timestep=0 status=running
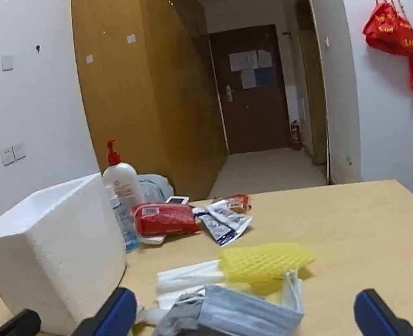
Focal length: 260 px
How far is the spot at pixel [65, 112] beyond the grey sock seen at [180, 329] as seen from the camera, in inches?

54.0 inches

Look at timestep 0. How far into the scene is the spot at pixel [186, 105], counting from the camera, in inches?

93.6 inches

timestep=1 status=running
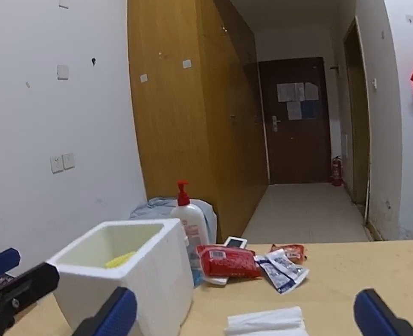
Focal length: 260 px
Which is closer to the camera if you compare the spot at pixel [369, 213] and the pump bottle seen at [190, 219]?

the pump bottle seen at [190, 219]

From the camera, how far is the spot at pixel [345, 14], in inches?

87.1 inches

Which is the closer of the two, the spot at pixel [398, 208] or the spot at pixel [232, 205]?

the spot at pixel [398, 208]

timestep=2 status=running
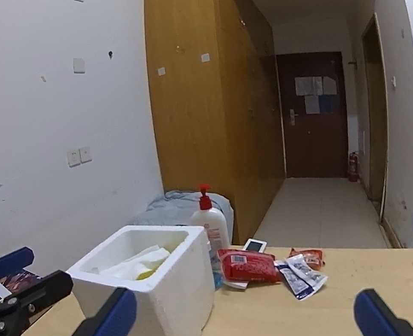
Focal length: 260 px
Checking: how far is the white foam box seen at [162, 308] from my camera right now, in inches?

11.0 inches

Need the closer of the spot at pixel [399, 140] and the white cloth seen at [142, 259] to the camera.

the white cloth seen at [142, 259]

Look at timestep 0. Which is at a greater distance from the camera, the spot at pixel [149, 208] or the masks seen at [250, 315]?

the spot at pixel [149, 208]

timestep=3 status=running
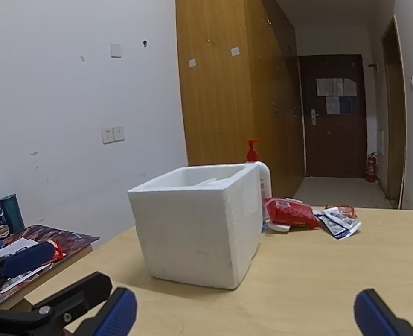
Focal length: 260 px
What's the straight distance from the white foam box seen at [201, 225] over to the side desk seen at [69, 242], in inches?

19.5 inches

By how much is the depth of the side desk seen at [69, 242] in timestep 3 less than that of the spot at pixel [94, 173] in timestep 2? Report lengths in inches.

31.3 inches

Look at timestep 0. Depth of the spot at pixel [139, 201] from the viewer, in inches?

20.4 inches

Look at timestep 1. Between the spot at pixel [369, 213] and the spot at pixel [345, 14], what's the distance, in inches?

85.1 inches

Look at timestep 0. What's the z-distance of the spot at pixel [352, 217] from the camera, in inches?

15.5 inches

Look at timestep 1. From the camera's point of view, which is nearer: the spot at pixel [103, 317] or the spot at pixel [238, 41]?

the spot at pixel [103, 317]

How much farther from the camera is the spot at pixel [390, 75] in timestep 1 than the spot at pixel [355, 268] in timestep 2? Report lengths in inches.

34.0 inches

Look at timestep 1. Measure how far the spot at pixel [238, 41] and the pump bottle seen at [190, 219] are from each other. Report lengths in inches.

111.2 inches

